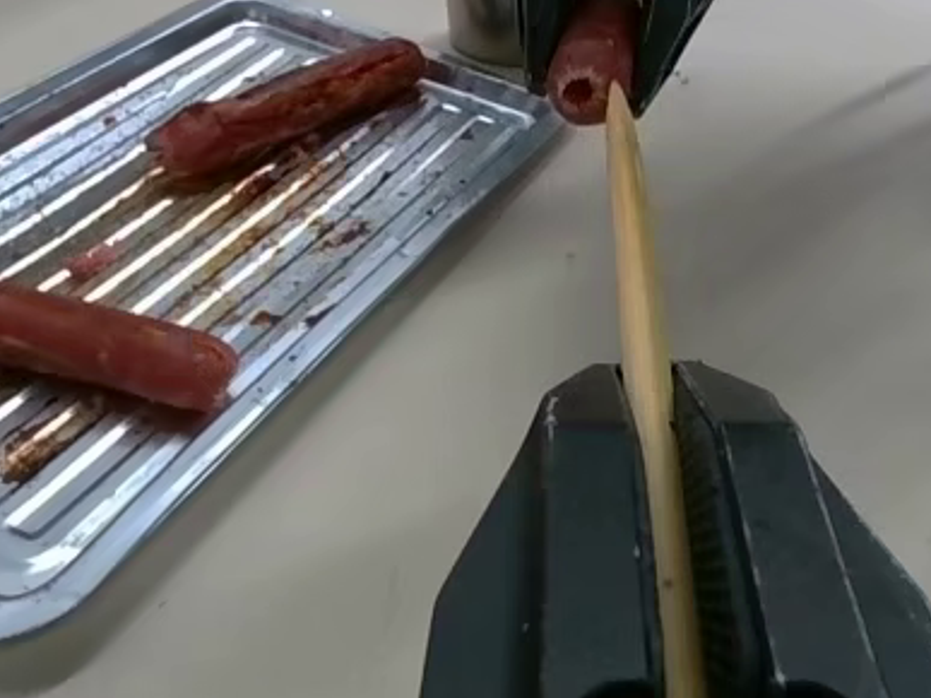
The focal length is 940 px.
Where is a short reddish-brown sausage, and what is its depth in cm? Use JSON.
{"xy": [595, 51], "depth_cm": 16.2}
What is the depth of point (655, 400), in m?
0.095
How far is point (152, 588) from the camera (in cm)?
16.4
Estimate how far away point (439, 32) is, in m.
0.357
